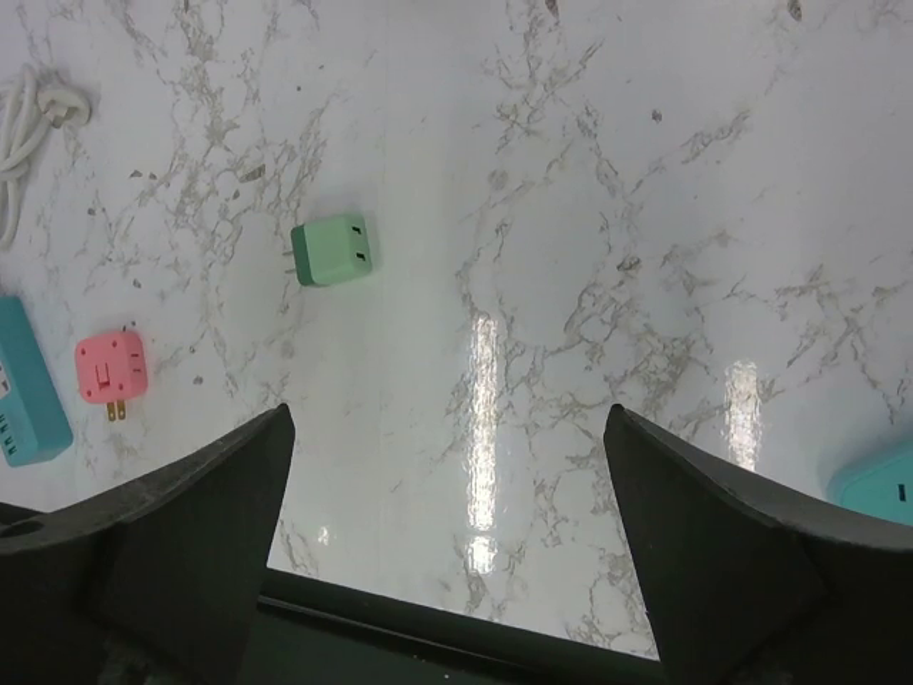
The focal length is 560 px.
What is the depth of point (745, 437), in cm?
29.8
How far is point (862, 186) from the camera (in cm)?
27.5
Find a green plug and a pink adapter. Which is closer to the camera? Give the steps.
Green plug: at (331, 250), depth ~ 36.2 cm
Pink adapter: at (111, 377), depth ~ 46.0 cm
Comparison: 36.2 < 46.0
Closer: green plug
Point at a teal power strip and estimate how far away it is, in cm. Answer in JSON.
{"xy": [36, 434], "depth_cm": 48.2}
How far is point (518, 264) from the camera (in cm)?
34.3
